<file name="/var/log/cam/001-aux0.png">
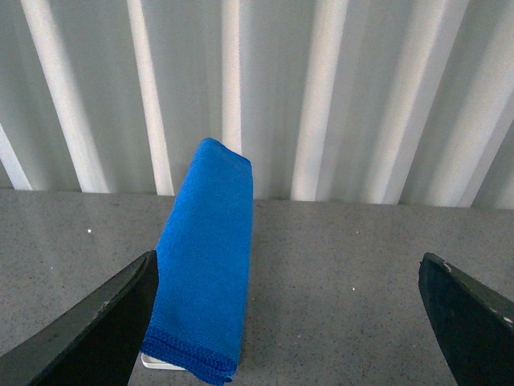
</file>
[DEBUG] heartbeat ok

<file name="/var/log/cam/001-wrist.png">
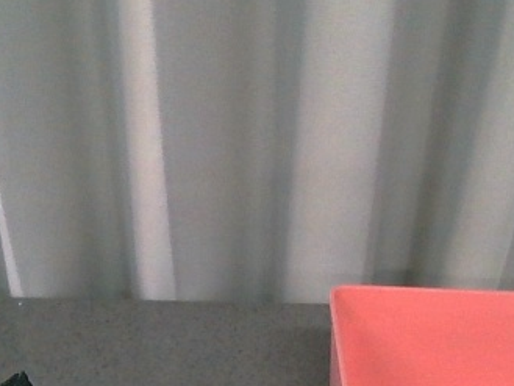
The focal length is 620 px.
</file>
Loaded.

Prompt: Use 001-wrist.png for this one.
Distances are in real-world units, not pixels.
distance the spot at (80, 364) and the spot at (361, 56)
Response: Around 378 mm.

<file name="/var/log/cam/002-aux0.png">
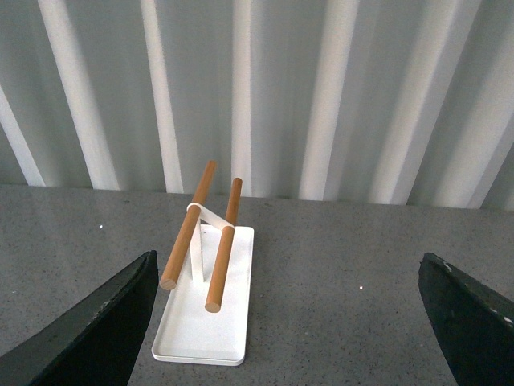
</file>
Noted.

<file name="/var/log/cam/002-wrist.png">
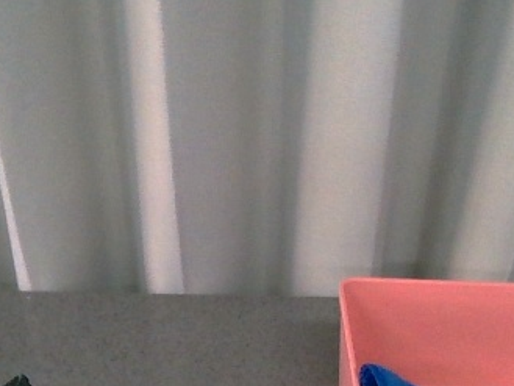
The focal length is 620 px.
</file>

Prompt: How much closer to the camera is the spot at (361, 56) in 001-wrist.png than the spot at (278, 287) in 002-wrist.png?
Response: 150 mm.

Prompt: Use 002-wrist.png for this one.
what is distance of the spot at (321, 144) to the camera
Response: Around 608 mm.

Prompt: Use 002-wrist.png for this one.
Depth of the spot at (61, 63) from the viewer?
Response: Around 591 mm.

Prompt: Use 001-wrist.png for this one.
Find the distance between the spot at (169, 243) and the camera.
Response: Around 632 mm.

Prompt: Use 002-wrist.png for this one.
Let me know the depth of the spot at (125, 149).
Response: Around 633 mm.

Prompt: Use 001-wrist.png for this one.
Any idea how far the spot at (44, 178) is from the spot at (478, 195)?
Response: Around 437 mm.

